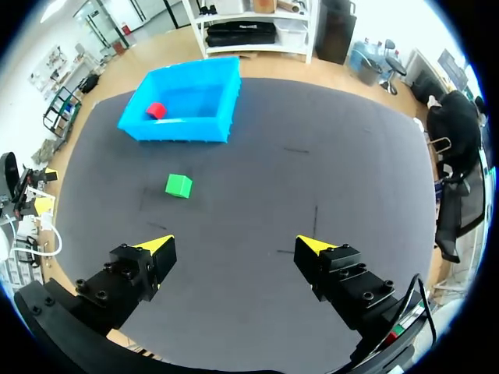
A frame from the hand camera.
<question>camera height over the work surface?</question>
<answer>The camera is at 246 millimeters.</answer>
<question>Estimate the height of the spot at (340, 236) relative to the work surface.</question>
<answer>Its height is 0 millimeters.</answer>
